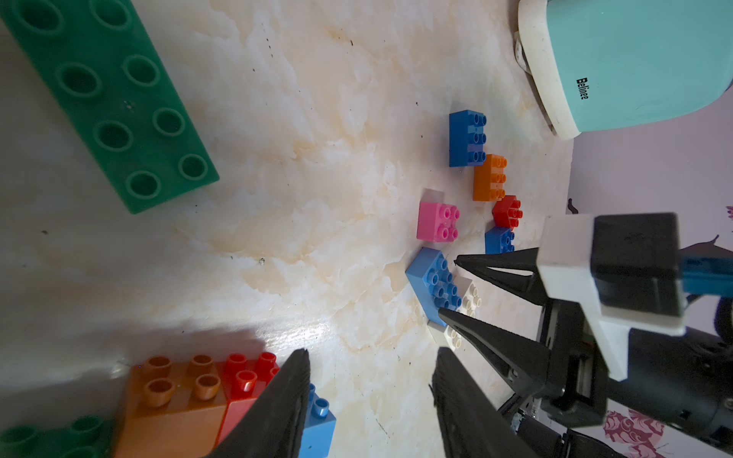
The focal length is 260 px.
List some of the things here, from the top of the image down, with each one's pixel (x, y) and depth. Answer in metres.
green toy brick: [100, 63], 0.079 m
blue toy brick: [467, 137], 0.237 m
orange toy brick: [490, 178], 0.277 m
orange toy brick: [506, 212], 0.315 m
pink toy brick: [437, 222], 0.215 m
blue toy brick: [429, 276], 0.211 m
orange toy brick: [244, 380], 0.111 m
orange toy brick: [177, 410], 0.092 m
blue toy brick: [317, 438], 0.134 m

